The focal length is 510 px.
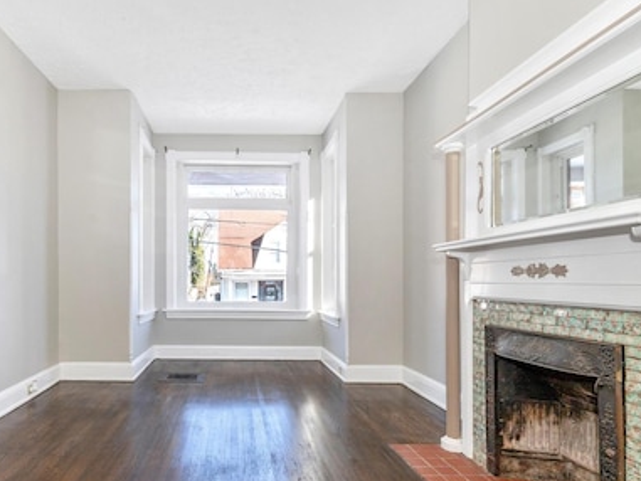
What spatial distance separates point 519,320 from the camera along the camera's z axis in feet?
7.76

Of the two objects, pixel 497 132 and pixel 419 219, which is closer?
pixel 497 132

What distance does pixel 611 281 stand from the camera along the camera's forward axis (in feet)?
5.96

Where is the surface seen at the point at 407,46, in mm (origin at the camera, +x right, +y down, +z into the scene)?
(601, -1397, 3958)

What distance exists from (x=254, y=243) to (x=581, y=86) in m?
4.50

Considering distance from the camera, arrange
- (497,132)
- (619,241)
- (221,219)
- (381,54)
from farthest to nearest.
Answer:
(221,219)
(381,54)
(497,132)
(619,241)

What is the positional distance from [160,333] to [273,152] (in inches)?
99.0

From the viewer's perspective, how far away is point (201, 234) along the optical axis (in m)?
6.07

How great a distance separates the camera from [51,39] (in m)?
3.54

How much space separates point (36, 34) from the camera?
3.45 meters

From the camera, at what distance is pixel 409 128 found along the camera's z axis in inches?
186

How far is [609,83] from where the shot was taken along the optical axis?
76.6 inches

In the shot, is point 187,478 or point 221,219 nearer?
point 187,478

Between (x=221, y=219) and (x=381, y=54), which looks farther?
(x=221, y=219)

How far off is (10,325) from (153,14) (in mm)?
2365

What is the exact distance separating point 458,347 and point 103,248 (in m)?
3.23

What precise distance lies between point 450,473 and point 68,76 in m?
4.16

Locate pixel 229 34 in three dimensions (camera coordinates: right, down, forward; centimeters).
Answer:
(-65, -142, 360)

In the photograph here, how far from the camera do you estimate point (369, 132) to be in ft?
16.0

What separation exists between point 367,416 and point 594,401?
1.65 meters

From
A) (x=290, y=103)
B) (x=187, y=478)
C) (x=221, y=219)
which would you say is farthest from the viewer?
(x=221, y=219)

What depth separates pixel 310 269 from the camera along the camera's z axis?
609 cm

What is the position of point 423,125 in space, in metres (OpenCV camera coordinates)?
(0.80, -0.92, 4.40)
